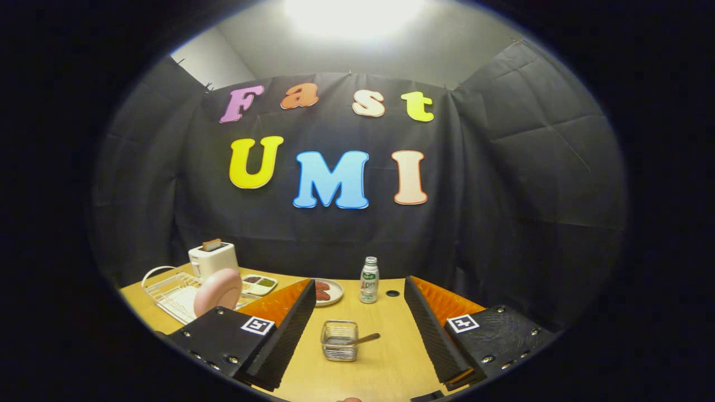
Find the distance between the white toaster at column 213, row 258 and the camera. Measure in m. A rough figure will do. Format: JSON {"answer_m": 0.47}
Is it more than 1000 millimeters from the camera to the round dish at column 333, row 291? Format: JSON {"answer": false}
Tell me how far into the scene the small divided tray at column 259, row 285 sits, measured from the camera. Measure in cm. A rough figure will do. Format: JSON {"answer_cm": 58}
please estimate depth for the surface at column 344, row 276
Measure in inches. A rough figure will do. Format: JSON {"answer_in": 32}
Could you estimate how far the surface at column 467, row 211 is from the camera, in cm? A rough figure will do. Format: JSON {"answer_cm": 83}
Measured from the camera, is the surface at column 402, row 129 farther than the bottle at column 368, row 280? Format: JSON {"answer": true}
